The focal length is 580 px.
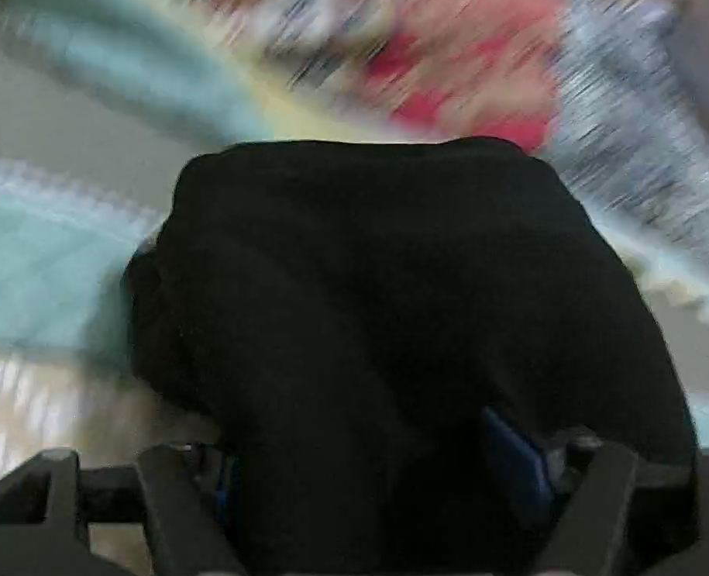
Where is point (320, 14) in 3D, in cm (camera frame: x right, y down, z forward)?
(-2.6, -19.1, 37.4)

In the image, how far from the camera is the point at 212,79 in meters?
0.33

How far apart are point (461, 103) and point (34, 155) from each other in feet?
1.15

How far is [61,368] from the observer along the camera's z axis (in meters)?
0.20

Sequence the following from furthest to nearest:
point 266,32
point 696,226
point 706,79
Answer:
point 706,79, point 696,226, point 266,32

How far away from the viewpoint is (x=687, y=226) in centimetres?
71.7

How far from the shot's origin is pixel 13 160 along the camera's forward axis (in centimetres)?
24.1

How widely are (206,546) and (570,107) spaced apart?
591mm

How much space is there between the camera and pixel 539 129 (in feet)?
1.76

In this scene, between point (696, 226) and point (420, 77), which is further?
point (696, 226)

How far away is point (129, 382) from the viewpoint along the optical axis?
0.702 feet

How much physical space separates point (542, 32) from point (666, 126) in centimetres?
30.3

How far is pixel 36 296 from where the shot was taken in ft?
0.69

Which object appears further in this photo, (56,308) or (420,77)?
(420,77)

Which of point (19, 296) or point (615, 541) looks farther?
point (19, 296)

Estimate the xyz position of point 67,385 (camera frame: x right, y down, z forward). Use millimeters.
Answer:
(-109, 37, 198)

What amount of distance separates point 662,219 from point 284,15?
59.0 cm

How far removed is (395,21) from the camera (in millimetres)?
401

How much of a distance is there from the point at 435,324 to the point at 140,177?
0.20 m

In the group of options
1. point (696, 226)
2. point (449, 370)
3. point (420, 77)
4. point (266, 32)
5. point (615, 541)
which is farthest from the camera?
point (696, 226)

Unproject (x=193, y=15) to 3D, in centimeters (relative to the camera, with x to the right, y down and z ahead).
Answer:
(-10.3, -16.9, 32.5)

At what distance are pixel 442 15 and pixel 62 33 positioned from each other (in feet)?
0.93

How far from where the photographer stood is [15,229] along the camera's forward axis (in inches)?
8.75
